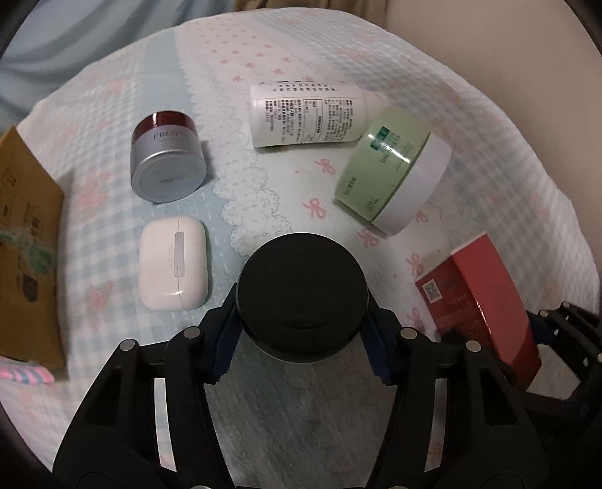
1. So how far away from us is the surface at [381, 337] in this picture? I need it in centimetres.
7.7 cm.
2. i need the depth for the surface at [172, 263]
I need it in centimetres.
The camera is 11.6 cm from the surface at [172, 263].
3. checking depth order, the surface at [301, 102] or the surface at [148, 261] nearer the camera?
The surface at [148, 261], by the look of it.
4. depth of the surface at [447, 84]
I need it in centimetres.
29.0 cm or so.
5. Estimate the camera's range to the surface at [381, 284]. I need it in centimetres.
12.8 cm, roughly.
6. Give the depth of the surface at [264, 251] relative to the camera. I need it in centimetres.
I'd say 9.8 cm.
